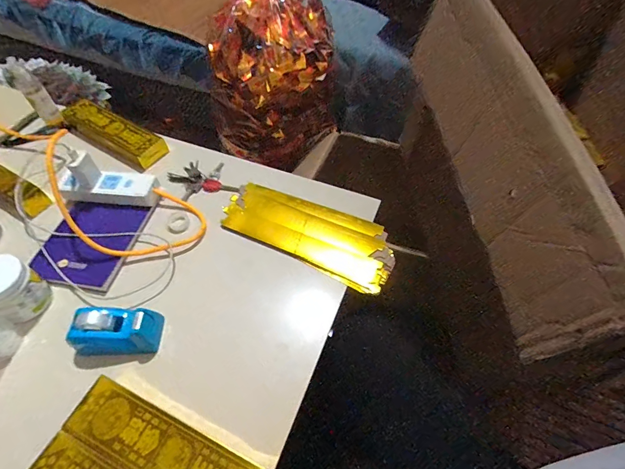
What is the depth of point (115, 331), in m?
0.463
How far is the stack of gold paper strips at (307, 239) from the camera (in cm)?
62.0
